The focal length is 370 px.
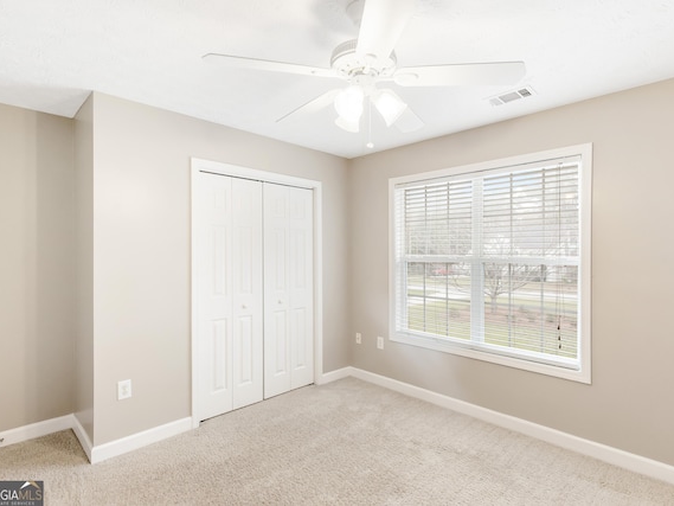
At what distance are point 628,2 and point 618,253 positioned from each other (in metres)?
1.45

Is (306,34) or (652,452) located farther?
(652,452)

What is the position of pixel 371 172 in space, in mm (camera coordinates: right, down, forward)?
(361, -840, 3868)

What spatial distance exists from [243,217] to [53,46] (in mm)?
1634

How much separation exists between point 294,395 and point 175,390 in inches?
43.3

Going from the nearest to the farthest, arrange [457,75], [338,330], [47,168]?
[457,75] → [47,168] → [338,330]

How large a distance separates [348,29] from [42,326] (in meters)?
2.94

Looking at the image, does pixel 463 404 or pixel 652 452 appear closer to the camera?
pixel 652 452

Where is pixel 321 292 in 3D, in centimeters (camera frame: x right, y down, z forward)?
(-15, 40, 379)

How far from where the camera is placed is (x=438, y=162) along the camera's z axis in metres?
3.29

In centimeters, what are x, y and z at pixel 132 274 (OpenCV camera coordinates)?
(-140, 15, 259)

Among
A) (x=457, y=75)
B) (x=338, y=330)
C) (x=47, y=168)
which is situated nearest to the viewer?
(x=457, y=75)

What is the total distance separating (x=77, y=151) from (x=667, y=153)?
3953 mm

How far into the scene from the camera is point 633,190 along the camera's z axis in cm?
227

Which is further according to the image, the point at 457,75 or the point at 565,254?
the point at 565,254

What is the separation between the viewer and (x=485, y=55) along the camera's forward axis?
6.25 feet

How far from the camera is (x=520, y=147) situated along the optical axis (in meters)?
2.77

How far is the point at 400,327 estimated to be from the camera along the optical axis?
11.9 feet

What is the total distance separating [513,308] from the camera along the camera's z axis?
113 inches

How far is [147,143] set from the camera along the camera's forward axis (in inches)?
105

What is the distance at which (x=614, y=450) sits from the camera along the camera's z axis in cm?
232

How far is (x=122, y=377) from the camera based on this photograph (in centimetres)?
255

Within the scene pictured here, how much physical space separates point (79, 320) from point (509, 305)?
3261 mm
